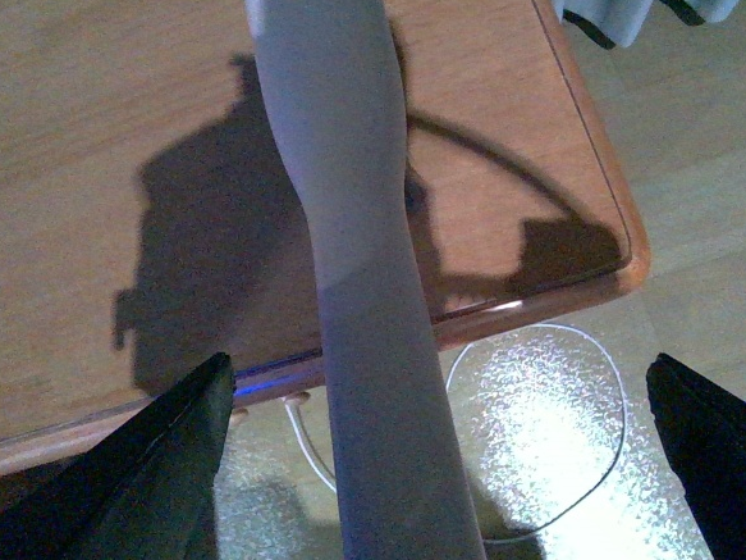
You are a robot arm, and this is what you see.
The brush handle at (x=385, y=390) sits 0.4 in from the gripper's fingertips.
